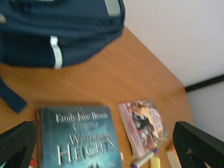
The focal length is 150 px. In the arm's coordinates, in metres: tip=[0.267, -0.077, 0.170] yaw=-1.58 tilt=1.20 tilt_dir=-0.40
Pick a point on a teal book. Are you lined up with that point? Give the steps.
Teal book: at (78, 141)
Where the gripper would land if it went straight down: (19, 154)
Error right in the picture ~ 0.074 m
Error up in the picture ~ 0.023 m
Picture right, in the arm's axes = (cos(yaw), sin(yaw)) = (cos(-1.58), sin(-1.58)) = (-0.009, -1.000)
Picture up, in the arm's axes = (-sin(yaw), cos(yaw)) = (1.000, -0.009)
Move = error right * picture right + error up * picture up = 0.074 * (-0.009, -1.000) + 0.023 * (1.000, -0.009) = (0.022, -0.074) m
Target = tip + move = (0.267, -0.077) + (0.022, -0.074) = (0.289, -0.151) m
Length of the move = sqrt(0.022**2 + (-0.074)**2) = 0.077 m
Lined up (within 0.02 m)? 0.077 >= 0.02, so no
